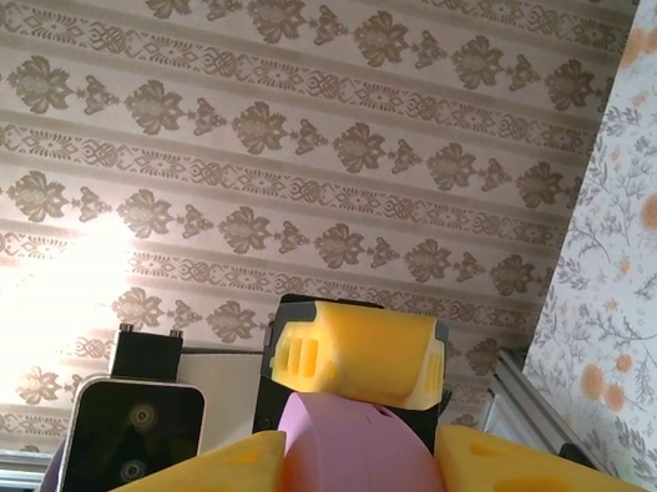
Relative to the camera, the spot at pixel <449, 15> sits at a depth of 64 cm.
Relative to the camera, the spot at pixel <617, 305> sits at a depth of 52 cm.
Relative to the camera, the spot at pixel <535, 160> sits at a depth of 69 cm.
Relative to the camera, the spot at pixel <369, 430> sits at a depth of 8 cm.
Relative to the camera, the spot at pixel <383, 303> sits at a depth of 74 cm.
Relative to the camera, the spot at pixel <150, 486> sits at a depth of 7 cm.
